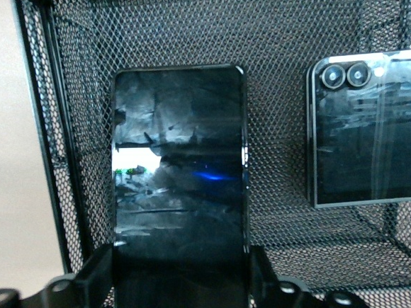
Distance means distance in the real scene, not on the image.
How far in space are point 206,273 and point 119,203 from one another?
2.29 inches

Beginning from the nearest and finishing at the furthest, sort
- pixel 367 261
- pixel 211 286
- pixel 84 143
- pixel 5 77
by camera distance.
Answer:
1. pixel 211 286
2. pixel 84 143
3. pixel 367 261
4. pixel 5 77

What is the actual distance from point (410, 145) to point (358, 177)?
3.2cm

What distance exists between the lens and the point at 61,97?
0.497 ft

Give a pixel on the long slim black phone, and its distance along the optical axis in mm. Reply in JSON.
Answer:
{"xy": [180, 169], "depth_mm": 146}

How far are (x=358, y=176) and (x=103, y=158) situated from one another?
0.553ft

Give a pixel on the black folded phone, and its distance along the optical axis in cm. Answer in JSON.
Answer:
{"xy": [371, 134], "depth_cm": 14.9}

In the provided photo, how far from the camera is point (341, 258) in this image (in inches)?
8.77

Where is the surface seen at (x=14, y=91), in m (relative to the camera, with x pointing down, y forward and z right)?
(-0.065, 0.277, -0.196)

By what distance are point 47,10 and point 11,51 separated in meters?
0.176

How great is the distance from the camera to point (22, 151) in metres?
0.287

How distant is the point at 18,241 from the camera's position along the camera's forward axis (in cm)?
30.4

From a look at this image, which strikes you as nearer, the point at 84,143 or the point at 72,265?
the point at 72,265

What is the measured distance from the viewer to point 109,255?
0.143 meters

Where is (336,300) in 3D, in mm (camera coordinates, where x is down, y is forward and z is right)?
(54, 100, 48)

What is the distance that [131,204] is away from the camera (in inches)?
5.72

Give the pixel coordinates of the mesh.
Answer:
(187, 27)

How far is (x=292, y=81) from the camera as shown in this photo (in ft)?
0.902

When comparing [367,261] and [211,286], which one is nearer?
[211,286]

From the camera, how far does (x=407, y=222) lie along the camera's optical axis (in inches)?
8.51
